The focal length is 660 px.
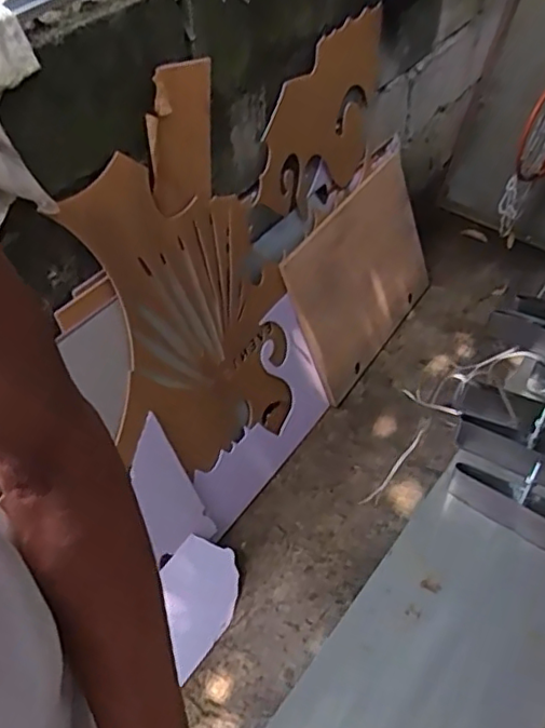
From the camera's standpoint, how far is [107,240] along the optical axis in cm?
109.2

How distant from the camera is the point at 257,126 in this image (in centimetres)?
138.3

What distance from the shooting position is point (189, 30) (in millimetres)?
1138

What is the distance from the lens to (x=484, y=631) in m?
0.537

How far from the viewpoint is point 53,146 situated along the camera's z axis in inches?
39.06

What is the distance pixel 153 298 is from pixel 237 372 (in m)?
0.316

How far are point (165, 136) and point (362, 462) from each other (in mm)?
914

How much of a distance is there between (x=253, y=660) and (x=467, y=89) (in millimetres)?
1981

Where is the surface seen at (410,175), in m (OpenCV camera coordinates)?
(0.442, -0.594, 2.149)

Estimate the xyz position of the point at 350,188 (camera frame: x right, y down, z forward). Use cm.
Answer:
(20.8, -46.3, 179.6)

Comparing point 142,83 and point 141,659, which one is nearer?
point 141,659

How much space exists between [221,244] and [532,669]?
101.9cm

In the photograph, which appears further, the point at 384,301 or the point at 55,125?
the point at 384,301

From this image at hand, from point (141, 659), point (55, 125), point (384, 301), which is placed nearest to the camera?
point (141, 659)

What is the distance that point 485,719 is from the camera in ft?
1.617

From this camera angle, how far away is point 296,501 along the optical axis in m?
1.560

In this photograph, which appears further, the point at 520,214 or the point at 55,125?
the point at 520,214

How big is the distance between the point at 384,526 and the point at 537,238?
1.222 meters

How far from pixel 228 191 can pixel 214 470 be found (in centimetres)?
58.5

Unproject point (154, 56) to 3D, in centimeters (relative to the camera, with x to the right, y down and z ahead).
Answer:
(-18.6, -48.2, 108.4)

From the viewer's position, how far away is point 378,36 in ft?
5.510

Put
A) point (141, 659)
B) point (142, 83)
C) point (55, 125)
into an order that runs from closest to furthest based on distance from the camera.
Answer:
1. point (141, 659)
2. point (55, 125)
3. point (142, 83)

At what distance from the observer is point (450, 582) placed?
567mm
